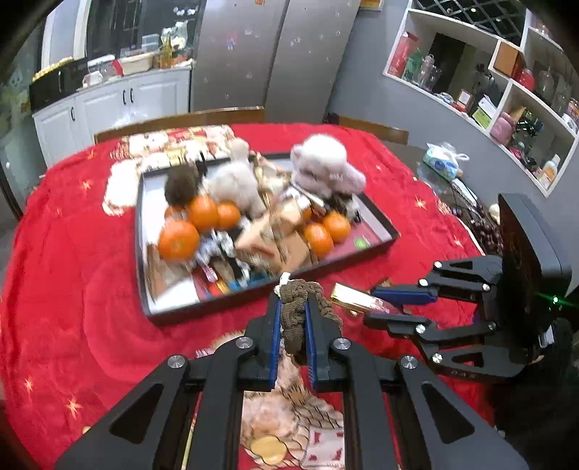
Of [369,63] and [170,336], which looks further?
[369,63]

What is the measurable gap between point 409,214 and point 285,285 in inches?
14.21

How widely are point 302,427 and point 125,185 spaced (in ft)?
1.28

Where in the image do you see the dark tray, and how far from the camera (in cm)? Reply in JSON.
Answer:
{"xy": [380, 249], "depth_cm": 27.7}

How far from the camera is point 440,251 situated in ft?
1.12

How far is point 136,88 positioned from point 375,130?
147.8cm

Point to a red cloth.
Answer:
[73,290]

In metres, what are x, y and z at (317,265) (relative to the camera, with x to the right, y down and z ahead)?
(0.027, 0.023, 0.217)

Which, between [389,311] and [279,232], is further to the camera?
[279,232]

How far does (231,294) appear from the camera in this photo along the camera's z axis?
18.2 centimetres

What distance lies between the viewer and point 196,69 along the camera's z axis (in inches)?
32.59

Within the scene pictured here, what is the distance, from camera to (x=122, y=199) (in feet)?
0.84

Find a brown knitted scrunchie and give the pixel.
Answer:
[300,318]

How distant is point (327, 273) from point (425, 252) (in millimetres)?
202

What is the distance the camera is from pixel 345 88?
47.19 inches

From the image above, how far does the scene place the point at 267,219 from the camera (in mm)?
211

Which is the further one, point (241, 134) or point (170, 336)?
point (241, 134)

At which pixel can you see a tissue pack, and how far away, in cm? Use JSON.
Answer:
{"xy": [439, 163], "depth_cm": 63.1}

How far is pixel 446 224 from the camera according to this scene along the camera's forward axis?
1.284 feet

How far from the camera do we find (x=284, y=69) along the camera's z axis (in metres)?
1.01

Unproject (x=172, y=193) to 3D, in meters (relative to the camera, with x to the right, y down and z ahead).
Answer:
(-0.109, -0.045, 0.181)
